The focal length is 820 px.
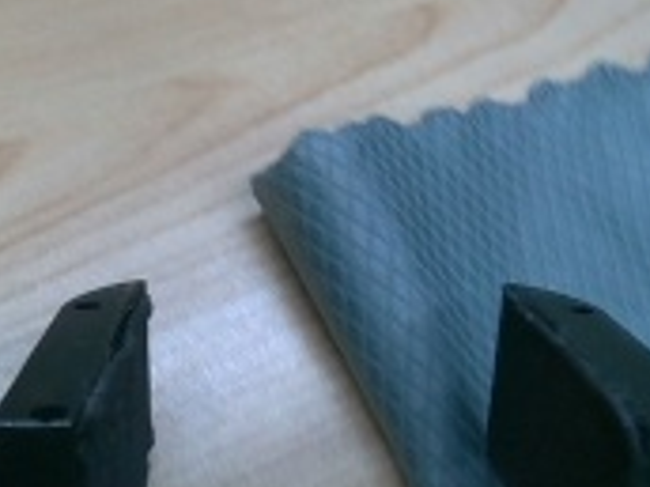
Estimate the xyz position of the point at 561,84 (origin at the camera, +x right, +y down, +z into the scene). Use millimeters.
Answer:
(43, -29, 159)

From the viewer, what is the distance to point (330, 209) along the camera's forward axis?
10.5 centimetres

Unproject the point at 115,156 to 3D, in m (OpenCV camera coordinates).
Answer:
(-0.034, -0.014, 0.132)

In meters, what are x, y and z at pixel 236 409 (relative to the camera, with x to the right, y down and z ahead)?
(-0.012, 0.023, 0.113)

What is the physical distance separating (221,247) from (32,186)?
0.031 metres

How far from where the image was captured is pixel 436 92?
153mm

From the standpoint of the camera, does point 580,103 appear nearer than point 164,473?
No

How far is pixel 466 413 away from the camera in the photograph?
0.099 m

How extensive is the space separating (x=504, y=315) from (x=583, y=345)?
12 mm

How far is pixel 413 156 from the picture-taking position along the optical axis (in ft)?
0.388

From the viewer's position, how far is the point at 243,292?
12.3 centimetres

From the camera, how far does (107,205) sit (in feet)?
0.415

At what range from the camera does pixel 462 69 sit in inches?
6.18

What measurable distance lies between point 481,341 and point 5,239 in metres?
0.071

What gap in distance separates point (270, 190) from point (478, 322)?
0.037 metres

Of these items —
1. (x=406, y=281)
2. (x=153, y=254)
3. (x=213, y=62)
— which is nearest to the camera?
(x=406, y=281)

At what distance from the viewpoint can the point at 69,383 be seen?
0.239ft

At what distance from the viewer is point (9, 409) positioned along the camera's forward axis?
6.8cm

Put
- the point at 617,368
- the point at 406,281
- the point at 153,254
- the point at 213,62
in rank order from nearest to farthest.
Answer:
the point at 617,368
the point at 406,281
the point at 153,254
the point at 213,62

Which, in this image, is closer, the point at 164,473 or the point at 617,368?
the point at 617,368

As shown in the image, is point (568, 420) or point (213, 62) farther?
point (213, 62)

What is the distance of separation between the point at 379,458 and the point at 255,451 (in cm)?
1.7

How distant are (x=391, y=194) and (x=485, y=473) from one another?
0.125 feet
